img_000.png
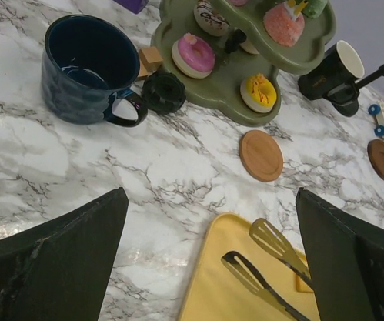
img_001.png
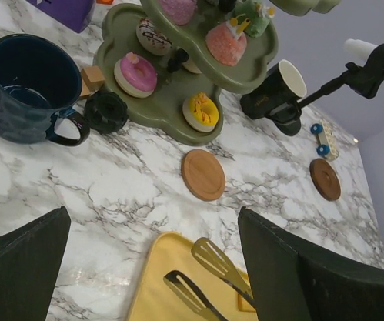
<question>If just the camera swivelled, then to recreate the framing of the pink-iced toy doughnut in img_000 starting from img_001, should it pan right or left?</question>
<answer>left</answer>
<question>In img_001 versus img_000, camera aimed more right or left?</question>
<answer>right</answer>
